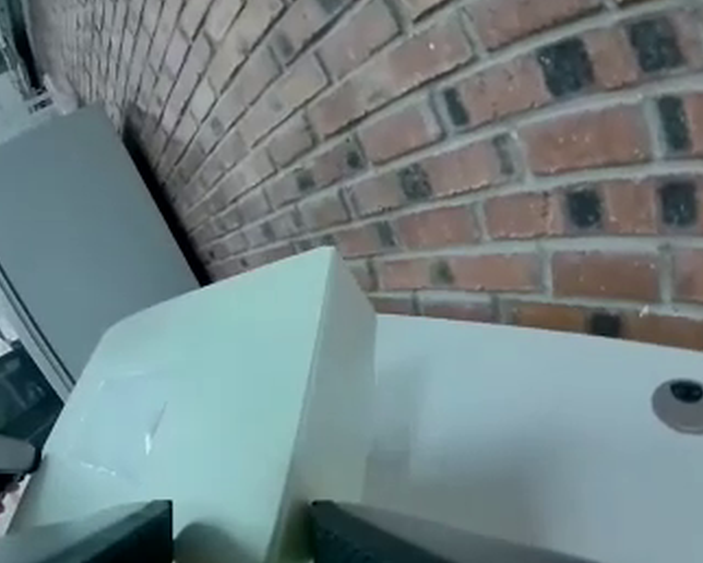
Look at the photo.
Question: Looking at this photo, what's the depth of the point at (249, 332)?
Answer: 5.2 inches from the camera.

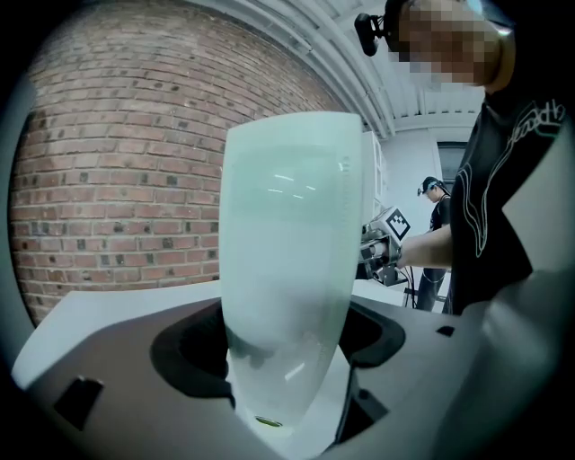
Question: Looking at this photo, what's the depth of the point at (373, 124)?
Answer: 61.0 inches from the camera.

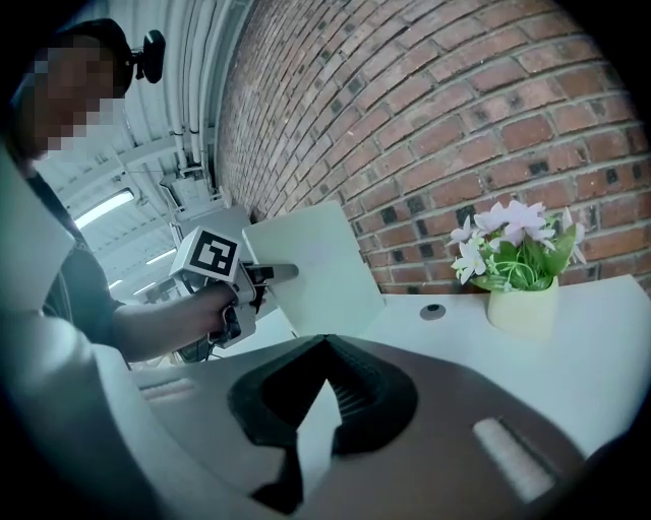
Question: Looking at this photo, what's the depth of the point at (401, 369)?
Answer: 2.4 inches from the camera.

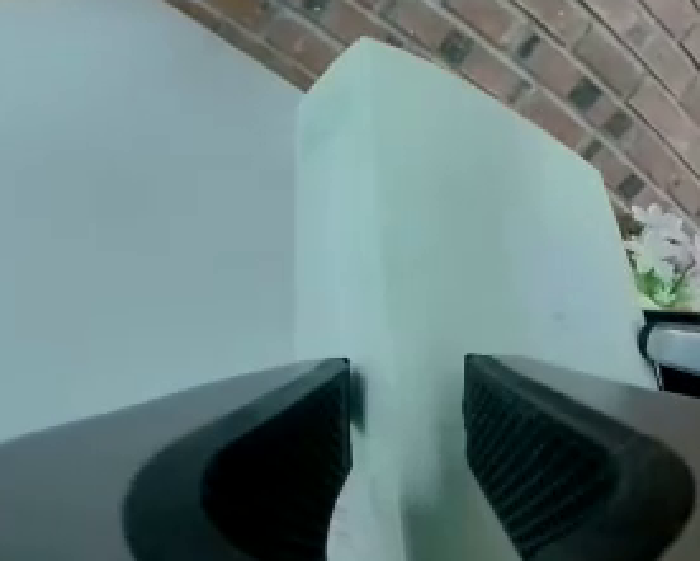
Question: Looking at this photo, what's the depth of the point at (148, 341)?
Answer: 8.6 inches from the camera.

